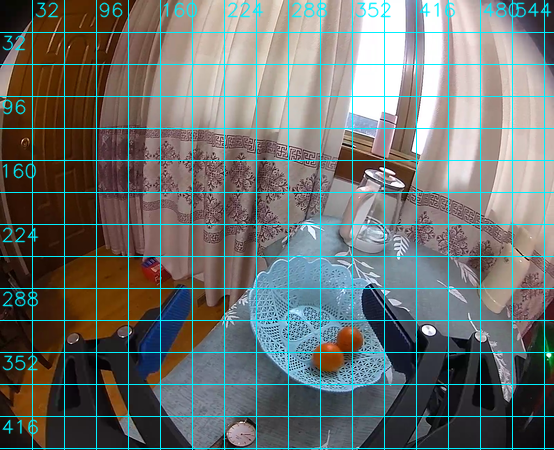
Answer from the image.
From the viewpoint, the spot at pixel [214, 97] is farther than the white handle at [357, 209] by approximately 0.290 metres.
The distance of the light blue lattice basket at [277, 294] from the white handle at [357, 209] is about 0.265 metres.
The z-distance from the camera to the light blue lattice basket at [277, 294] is 0.297 metres.
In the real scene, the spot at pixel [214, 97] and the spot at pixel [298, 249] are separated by 0.704 metres, point to point.
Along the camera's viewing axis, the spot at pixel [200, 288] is 1.143 metres out.
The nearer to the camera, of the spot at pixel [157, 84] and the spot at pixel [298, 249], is the spot at pixel [298, 249].
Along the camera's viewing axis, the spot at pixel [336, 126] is 0.628 metres out.
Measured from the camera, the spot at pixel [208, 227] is 0.863 metres away.
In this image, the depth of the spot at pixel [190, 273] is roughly 1.157 metres.
